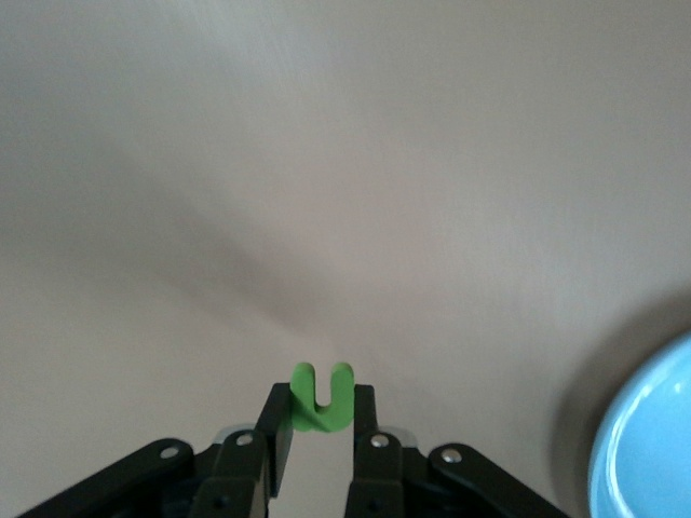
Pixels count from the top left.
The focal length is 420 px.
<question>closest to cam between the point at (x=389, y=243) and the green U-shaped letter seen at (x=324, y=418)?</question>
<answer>The green U-shaped letter seen at (x=324, y=418)</answer>
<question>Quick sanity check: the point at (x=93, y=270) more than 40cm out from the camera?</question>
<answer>No</answer>
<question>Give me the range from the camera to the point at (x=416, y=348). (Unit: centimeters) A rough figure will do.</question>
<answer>24cm</answer>
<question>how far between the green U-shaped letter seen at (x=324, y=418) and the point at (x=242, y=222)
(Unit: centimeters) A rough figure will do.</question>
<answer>12cm</answer>
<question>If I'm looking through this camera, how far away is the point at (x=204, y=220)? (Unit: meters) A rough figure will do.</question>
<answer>0.23m</answer>
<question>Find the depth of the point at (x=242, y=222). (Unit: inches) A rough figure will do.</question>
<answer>9in</answer>
